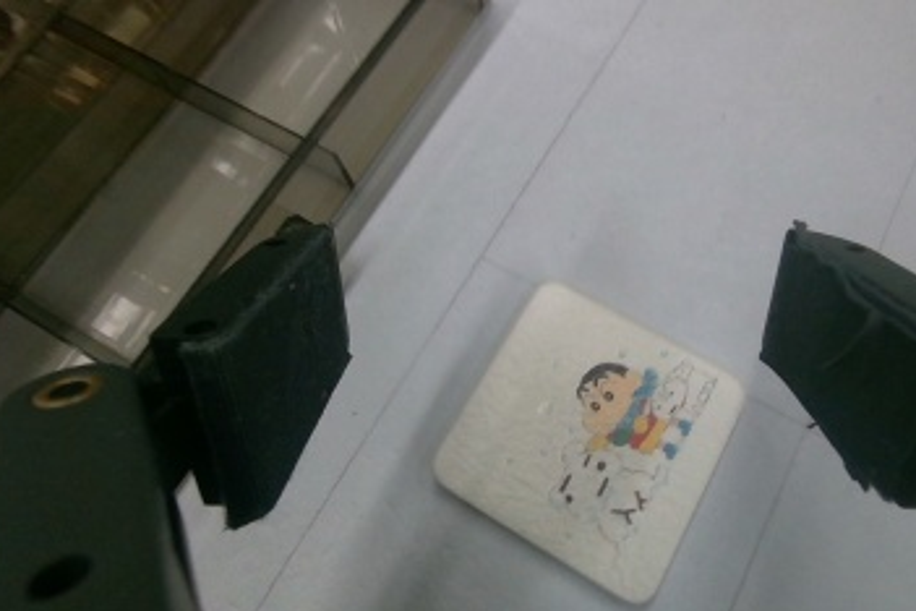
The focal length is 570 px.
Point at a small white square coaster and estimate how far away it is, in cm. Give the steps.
Position in the image: (585, 439)
Endpoints: (483, 381), (699, 499)
Size in the image = sqrt((699 - 483)^2 + (499 - 381)^2) = 246 px
Physical size ≈ 5.7 cm
Depth = focal length * physical size / size in the image = 570 * 5.7 / 246 = 13.2 cm
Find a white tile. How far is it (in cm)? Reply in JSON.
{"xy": [862, 562], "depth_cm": 12.6}
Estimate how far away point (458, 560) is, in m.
0.130
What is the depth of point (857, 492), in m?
0.131
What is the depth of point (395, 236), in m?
0.158
